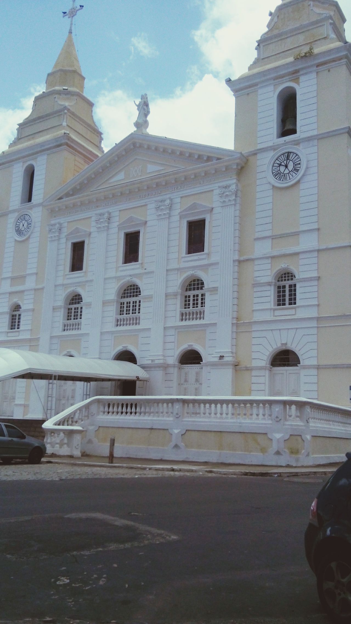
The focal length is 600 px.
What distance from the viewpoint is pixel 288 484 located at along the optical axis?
12258 millimetres

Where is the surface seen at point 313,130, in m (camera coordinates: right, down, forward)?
(5.86, -7.69, 25.42)

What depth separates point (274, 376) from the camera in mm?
24406

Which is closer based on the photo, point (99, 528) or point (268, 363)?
point (99, 528)

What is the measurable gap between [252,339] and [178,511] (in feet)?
55.8

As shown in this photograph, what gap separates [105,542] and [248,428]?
431 inches

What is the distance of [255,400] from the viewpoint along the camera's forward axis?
16.8 metres

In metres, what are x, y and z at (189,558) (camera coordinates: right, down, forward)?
(0.13, 2.32, 5.65)

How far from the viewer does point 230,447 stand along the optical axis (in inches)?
669

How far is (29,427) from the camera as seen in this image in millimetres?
25562

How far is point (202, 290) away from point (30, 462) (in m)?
12.2

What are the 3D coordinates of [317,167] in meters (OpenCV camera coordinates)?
(5.89, -6.02, 24.95)

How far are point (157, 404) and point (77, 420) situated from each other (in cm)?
309

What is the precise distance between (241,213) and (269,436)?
42.5ft

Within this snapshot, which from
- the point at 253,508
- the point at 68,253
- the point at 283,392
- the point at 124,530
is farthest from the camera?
the point at 68,253

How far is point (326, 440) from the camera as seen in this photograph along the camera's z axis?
57.5 ft

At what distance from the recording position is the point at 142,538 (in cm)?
645

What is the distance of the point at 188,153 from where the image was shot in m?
28.2

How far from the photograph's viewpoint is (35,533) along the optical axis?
6.59 meters

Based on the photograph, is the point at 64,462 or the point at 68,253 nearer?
the point at 64,462

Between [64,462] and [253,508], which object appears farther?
[64,462]

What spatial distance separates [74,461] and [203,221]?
14.3m

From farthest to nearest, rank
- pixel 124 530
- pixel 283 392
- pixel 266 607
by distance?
1. pixel 283 392
2. pixel 124 530
3. pixel 266 607
